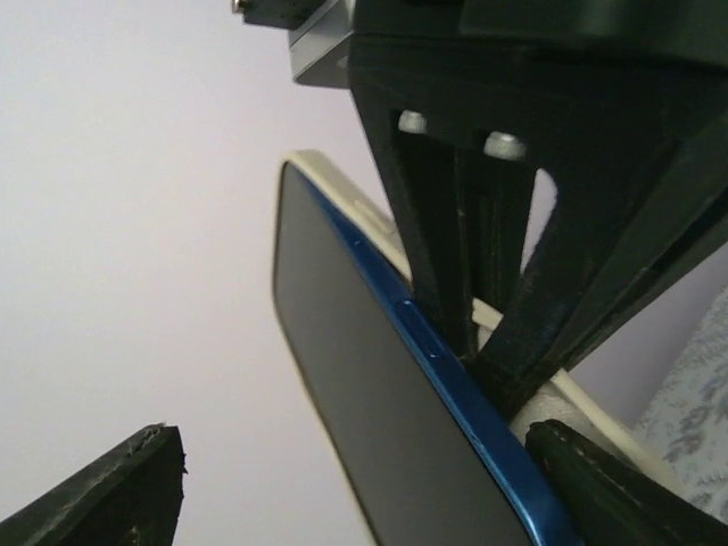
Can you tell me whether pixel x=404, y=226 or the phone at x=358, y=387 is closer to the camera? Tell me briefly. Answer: Pixel x=404, y=226 is closest.
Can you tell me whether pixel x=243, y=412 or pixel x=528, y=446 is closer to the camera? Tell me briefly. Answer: Pixel x=528, y=446 is closest.
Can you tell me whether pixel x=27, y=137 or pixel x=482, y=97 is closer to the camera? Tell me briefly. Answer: Pixel x=482, y=97 is closest.
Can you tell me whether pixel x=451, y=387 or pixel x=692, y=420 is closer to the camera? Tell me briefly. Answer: Pixel x=451, y=387 is closest.
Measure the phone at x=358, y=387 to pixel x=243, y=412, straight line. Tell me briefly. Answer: Best guess: 0.264 m.
